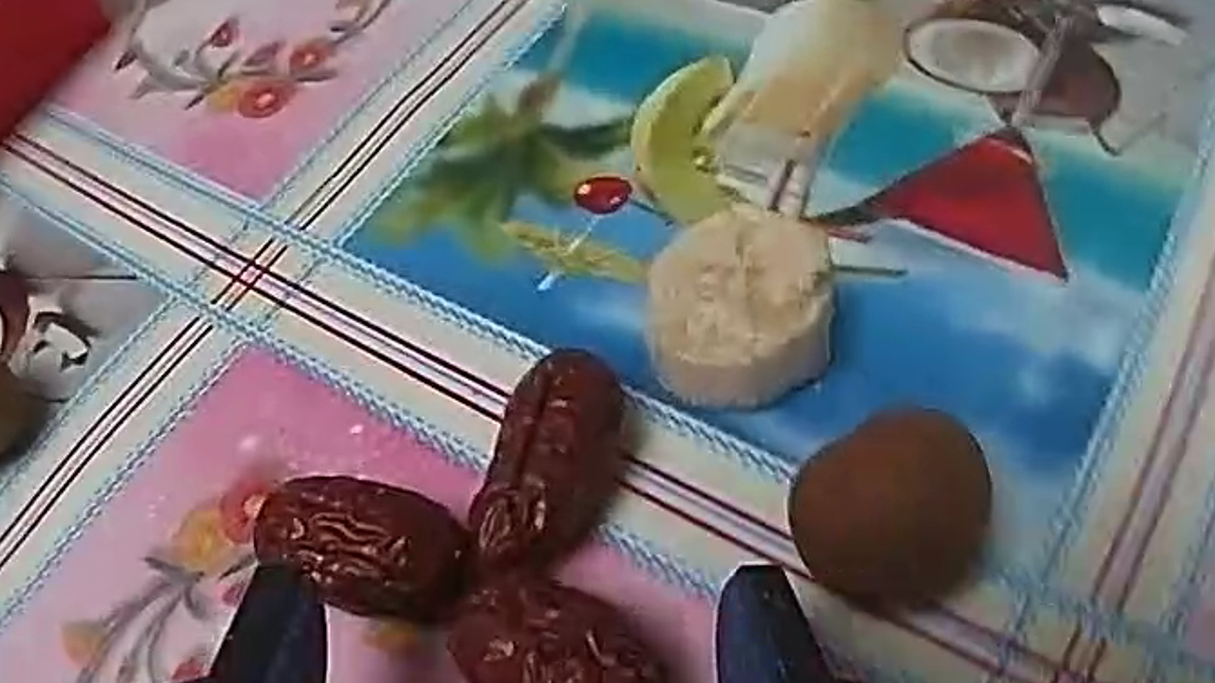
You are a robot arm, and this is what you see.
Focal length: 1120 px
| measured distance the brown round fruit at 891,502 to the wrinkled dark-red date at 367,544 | 7 cm. |
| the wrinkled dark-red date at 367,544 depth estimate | 14 cm. |
